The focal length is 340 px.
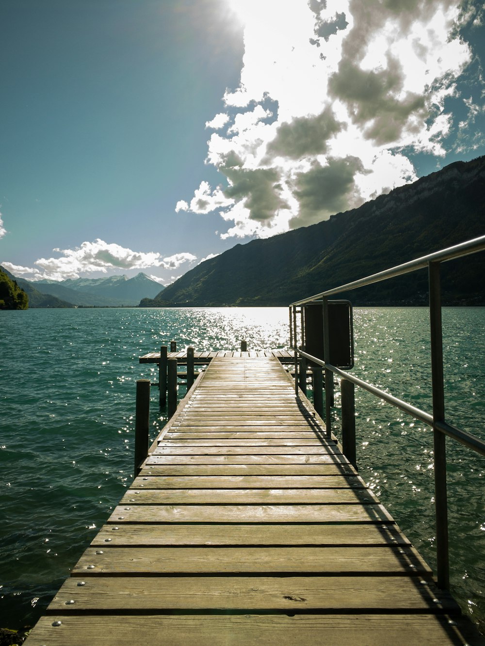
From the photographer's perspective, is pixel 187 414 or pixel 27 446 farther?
pixel 27 446

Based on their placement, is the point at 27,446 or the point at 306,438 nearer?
the point at 306,438

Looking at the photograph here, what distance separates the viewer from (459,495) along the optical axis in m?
6.13

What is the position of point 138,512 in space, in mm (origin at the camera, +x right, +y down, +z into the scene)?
(-804, 1469, 2660)

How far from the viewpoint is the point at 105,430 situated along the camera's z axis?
976 cm

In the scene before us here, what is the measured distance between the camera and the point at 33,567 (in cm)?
448

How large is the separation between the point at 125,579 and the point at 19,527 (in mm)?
4661

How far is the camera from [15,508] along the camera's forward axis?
5.78 metres

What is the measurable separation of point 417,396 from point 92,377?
48.5ft

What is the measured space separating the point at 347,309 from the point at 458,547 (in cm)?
441

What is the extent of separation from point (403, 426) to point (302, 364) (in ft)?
15.7

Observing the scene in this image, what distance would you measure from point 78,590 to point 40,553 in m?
3.82

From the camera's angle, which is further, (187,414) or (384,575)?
(187,414)

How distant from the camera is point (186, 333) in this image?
46.8 meters

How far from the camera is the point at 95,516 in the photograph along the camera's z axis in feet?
18.4

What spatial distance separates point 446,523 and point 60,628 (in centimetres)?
202

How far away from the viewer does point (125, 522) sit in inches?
99.8

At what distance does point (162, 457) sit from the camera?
12.7 ft

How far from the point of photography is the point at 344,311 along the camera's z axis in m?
7.46

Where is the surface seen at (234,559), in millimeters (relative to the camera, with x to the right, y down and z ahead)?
(-49, 1445, 2102)

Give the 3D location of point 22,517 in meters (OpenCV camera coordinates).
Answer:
(-3.54, 3.14, 5.54)

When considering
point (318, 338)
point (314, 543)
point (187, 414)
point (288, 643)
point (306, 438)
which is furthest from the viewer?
point (318, 338)

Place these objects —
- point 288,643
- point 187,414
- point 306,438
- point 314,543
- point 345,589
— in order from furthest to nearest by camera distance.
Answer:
point 187,414, point 306,438, point 314,543, point 345,589, point 288,643
